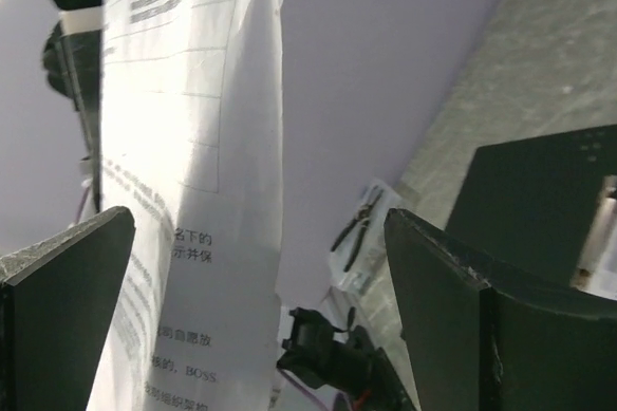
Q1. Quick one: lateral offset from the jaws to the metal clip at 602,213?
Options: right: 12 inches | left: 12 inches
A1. right: 12 inches

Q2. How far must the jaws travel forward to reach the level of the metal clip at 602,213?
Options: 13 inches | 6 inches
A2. 6 inches

